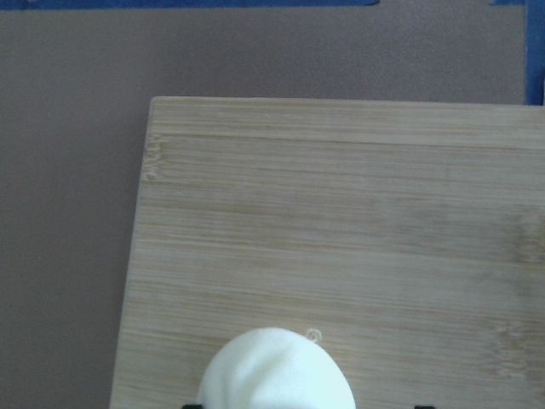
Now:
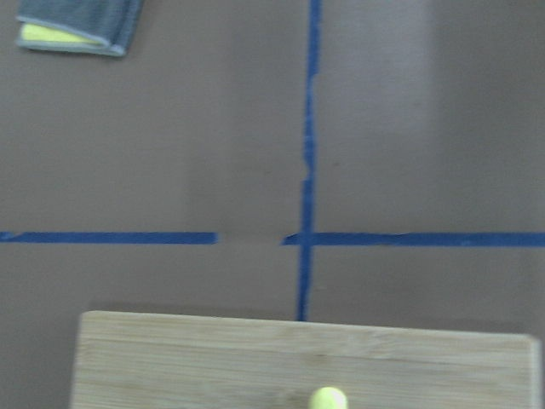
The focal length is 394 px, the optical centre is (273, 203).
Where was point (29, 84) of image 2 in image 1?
out of view
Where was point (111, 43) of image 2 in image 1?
out of view
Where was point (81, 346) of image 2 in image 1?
[153, 146]
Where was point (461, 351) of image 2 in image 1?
out of view
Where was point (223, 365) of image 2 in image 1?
[417, 173]
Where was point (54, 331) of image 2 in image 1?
[98, 138]
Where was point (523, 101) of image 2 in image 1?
out of view
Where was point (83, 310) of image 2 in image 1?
[152, 104]
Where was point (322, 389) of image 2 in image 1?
out of view
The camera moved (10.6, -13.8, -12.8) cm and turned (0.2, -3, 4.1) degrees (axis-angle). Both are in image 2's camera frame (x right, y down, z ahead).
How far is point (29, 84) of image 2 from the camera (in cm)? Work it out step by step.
Match in image 1: out of view, so can't triangulate
Depth by eye ≈ 37.5 cm
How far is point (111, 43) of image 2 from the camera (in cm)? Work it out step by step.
Match in image 1: out of view, so can't triangulate
Depth by eye ≈ 35.1 cm
